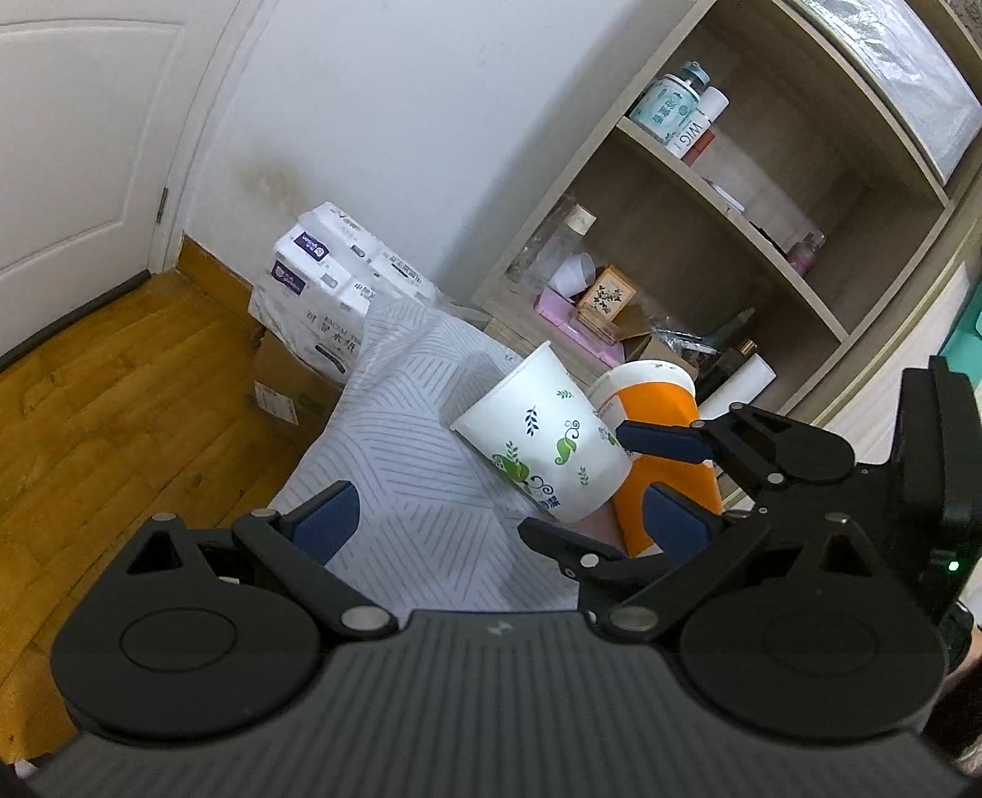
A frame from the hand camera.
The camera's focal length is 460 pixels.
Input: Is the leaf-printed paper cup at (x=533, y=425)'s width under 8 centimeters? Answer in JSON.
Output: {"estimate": true}
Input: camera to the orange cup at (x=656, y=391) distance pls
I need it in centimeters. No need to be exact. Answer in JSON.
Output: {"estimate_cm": 28}
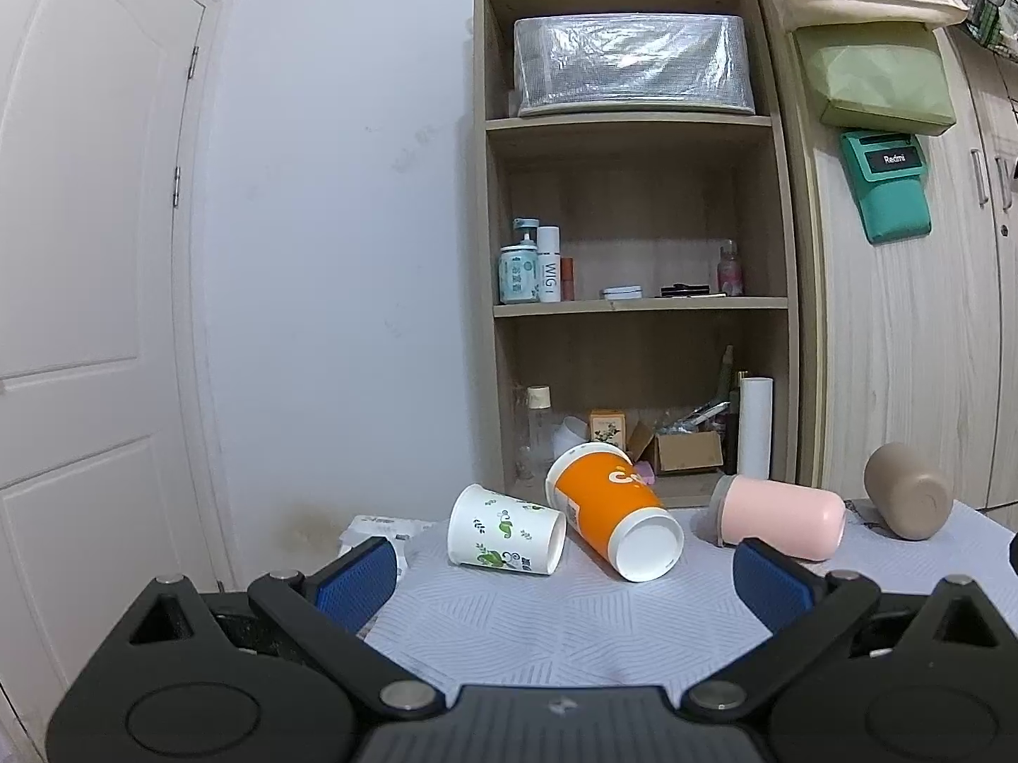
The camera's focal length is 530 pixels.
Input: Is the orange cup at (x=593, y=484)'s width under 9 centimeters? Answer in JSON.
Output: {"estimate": true}
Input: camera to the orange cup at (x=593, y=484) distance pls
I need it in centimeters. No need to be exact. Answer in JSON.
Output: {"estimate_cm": 44}
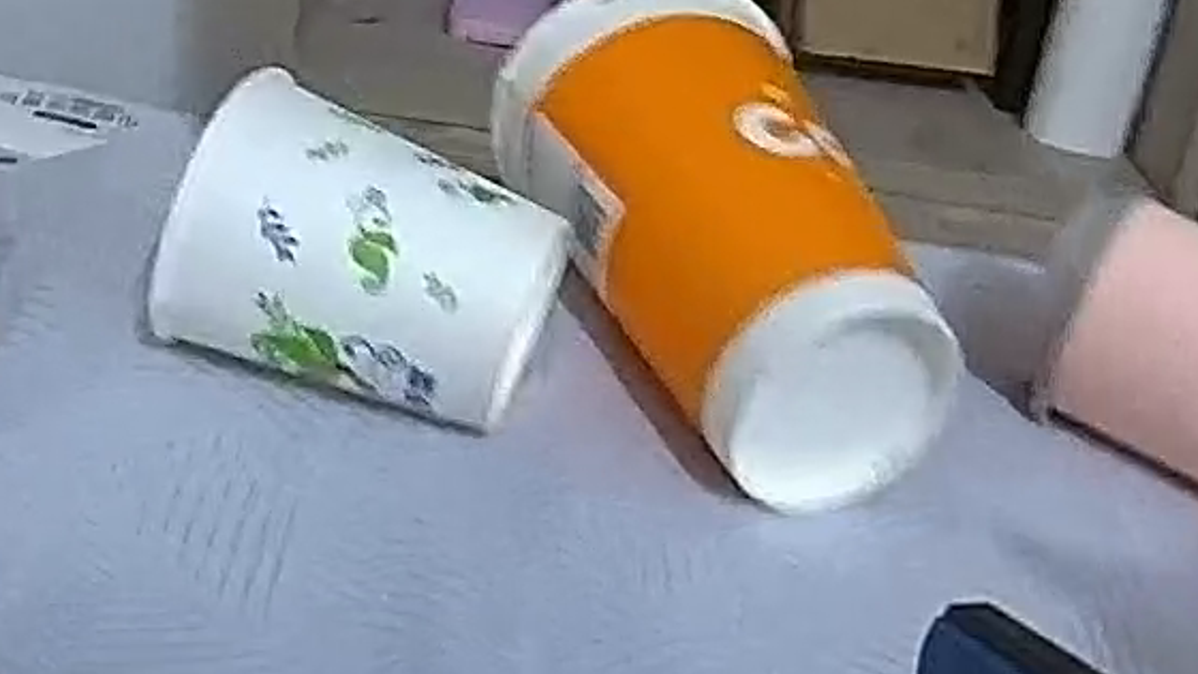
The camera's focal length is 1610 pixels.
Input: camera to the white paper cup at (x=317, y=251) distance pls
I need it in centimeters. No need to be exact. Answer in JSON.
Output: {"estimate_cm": 35}
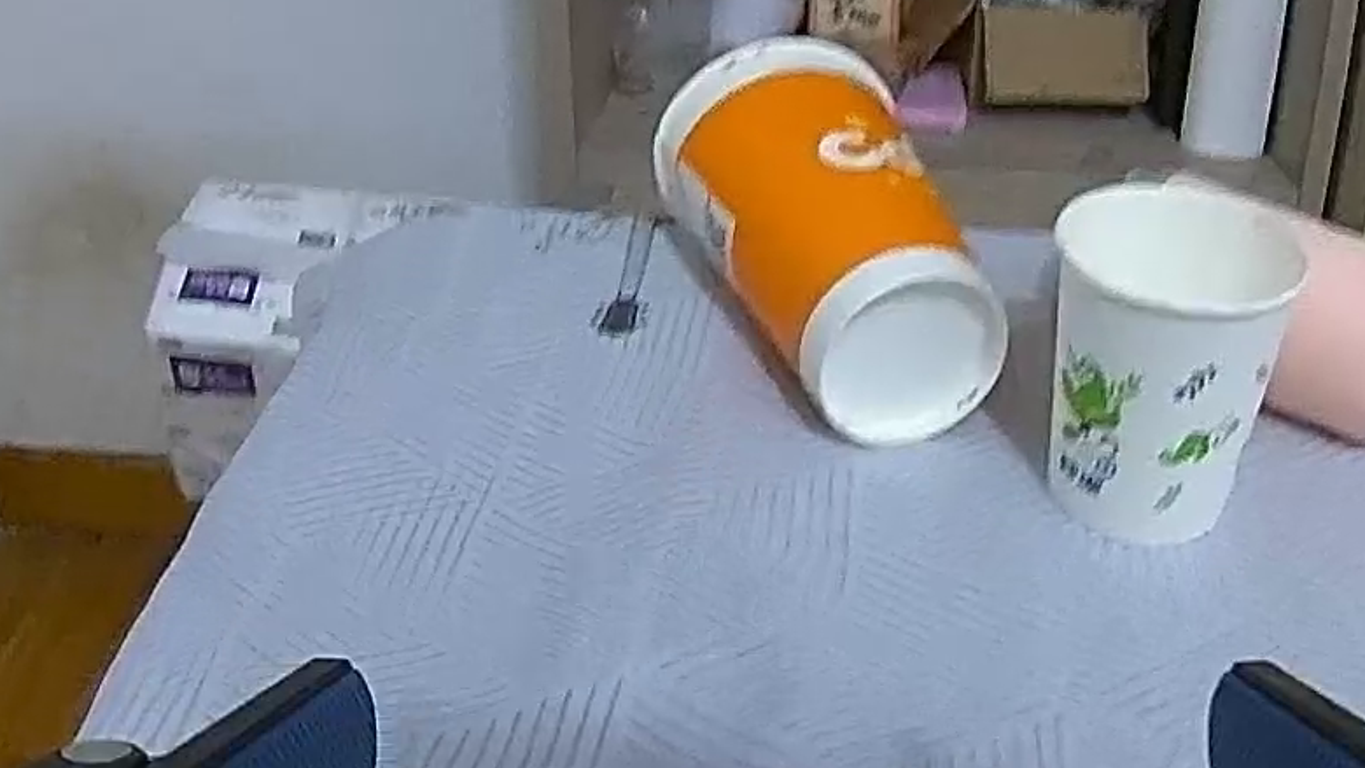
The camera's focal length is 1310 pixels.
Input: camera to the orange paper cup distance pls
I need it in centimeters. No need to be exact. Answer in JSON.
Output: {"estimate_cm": 40}
